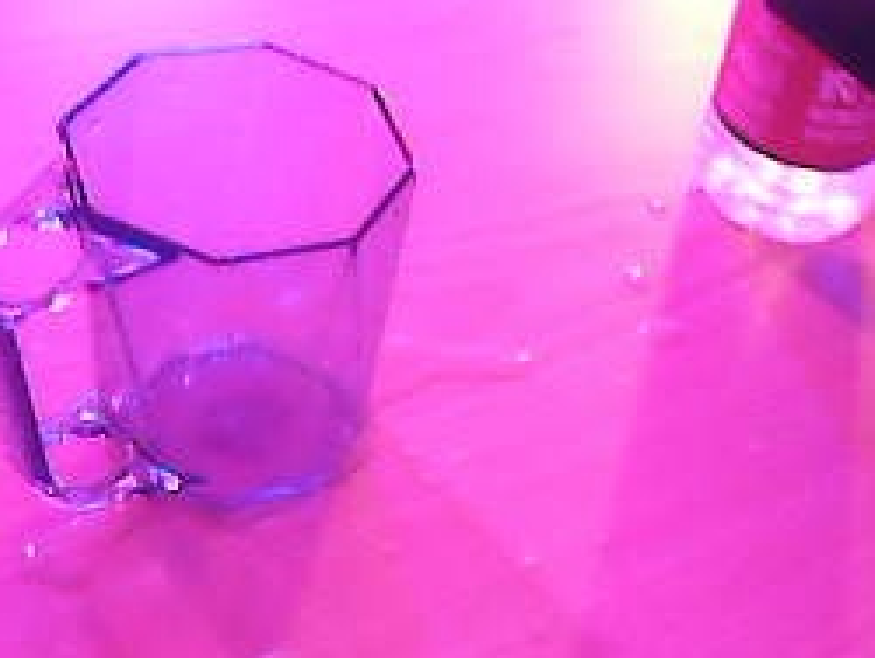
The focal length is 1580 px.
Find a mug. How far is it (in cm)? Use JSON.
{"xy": [190, 278], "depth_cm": 35.7}
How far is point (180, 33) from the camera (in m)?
0.572
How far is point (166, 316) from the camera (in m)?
0.366
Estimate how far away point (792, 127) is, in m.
0.524
